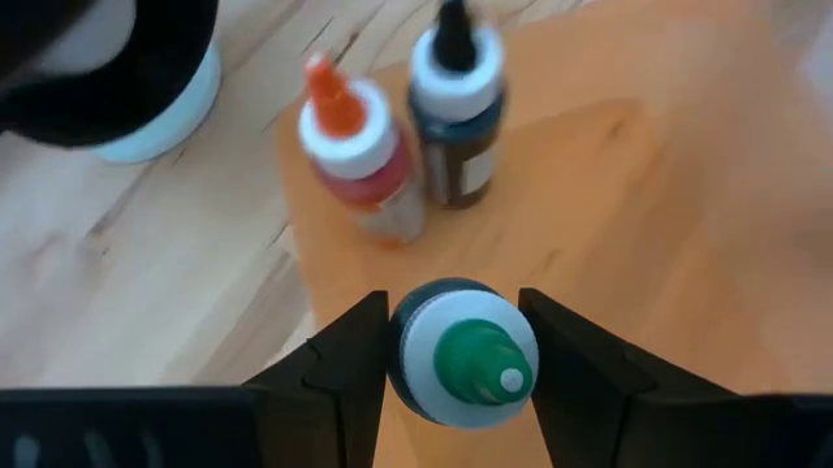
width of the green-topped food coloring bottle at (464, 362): 1.2 inches
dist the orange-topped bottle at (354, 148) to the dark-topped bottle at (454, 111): 1.3 inches
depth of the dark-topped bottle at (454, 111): 5.1 inches
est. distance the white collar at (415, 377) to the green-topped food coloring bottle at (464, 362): 0.5 inches
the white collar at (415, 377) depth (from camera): 3.3 inches
